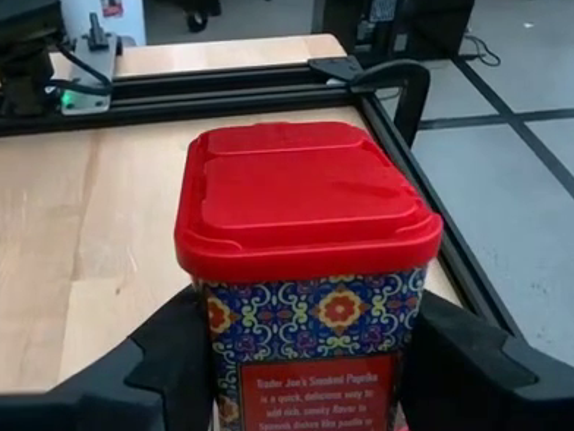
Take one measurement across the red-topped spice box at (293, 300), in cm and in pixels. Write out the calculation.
Real span ≈ 3.8 cm
Edge pixels: (205, 300), (420, 300)
Span in pixels = 420 - 205 = 215 px
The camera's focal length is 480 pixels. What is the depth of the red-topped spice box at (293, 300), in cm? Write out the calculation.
Depth = focal length × real span / span in pixels = 480 × 3.8 / 215 = 8.5 cm
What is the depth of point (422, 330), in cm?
8.3
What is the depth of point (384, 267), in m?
0.079
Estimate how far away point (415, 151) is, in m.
1.862
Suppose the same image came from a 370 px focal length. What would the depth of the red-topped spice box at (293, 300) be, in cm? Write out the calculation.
Depth = focal length × real span / span in pixels = 370 × 3.8 / 215 = 6.5 cm
